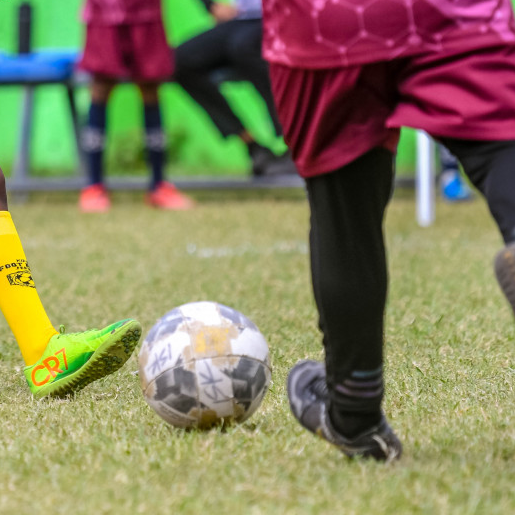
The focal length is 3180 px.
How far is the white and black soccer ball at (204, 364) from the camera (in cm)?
644.5
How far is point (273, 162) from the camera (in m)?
16.281
